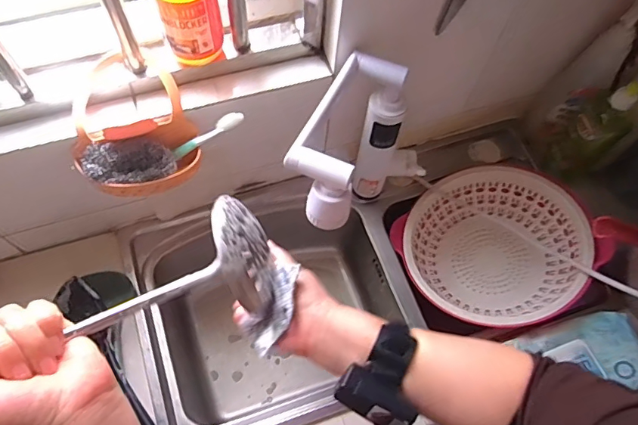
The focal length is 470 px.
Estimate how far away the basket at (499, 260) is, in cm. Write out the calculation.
Edges: (402, 243), (595, 244)
Real size ≈ 33.4 cm
Size in pixels = sqrt((595 - 402)^2 + (244 - 243)^2) = 193 px
Distance from the camera = focal length * real size / size in pixels = 470 * 33.4 / 193 = 81.3 cm
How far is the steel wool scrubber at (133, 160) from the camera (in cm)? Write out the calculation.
Edges: (80, 169), (175, 157)
Real size ≈ 11.9 cm
Size in pixels = sqrt((175 - 80)^2 + (169 - 157)^2) = 96 px
Distance from the camera = focal length * real size / size in pixels = 470 * 11.9 / 96 = 58.3 cm
